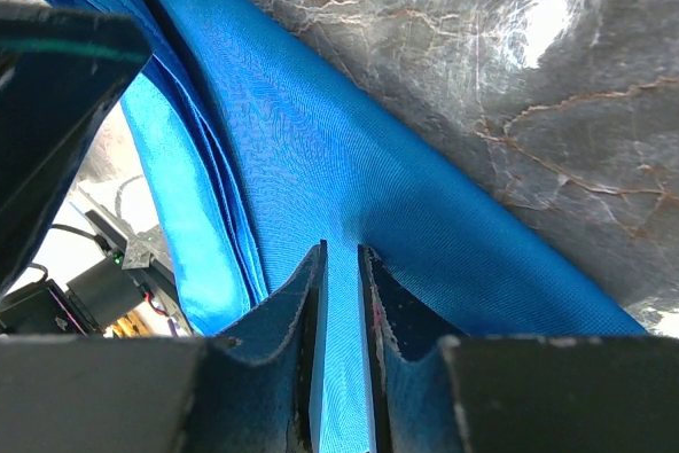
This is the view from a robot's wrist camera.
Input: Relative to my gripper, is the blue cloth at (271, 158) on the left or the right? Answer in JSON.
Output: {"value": "left"}
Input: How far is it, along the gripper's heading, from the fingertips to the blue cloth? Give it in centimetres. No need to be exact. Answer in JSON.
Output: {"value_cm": 3}
